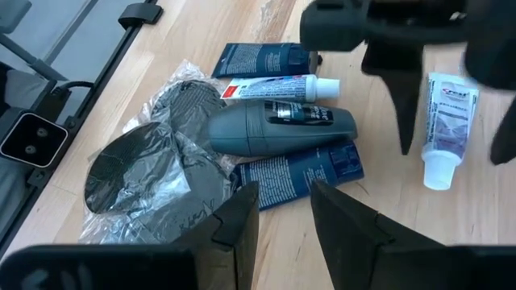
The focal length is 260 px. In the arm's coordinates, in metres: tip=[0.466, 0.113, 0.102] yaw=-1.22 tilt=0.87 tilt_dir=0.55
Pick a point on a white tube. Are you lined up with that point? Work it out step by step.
White tube: at (452, 93)
Where the gripper would land if lowered vertically: (303, 231)
Error right in the image ≈ 0.122 m
Error up in the image ≈ 0.096 m
Image right, in the arm's axes = (cos(yaw), sin(yaw)) = (cos(-1.22), sin(-1.22)) = (0.344, -0.939)
Image up, in the arm's axes = (-sin(yaw), cos(yaw)) = (0.939, 0.344)
Move = error right * image right + error up * image up = 0.122 * (0.344, -0.939) + 0.096 * (0.939, 0.344) = (0.132, -0.082) m
Goal = tip + move = (0.466, 0.113) + (0.132, -0.082) = (0.598, 0.031) m
Length of the move = sqrt(0.132^2 + (-0.082)^2) = 0.155 m
Lined up (within 0.02 m)? 0.155 >= 0.02, so no
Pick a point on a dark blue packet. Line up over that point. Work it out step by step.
Dark blue packet: at (328, 163)
Where the gripper would land if lowered vertically: (303, 231)
Error right in the image ≈ 0.023 m
Error up in the image ≈ 0.040 m
Image right, in the arm's axes = (cos(yaw), sin(yaw)) = (cos(-1.22), sin(-1.22)) = (0.344, -0.939)
Image up, in the arm's axes = (-sin(yaw), cos(yaw)) = (0.939, 0.344)
Move = error right * image right + error up * image up = 0.023 * (0.344, -0.939) + 0.040 * (0.939, 0.344) = (0.045, -0.008) m
Goal = tip + move = (0.466, 0.113) + (0.045, -0.008) = (0.511, 0.105) m
Length of the move = sqrt(0.045^2 + (-0.008)^2) = 0.046 m
Lined up before the move (within 0.02 m)? 0.046 >= 0.02, so no
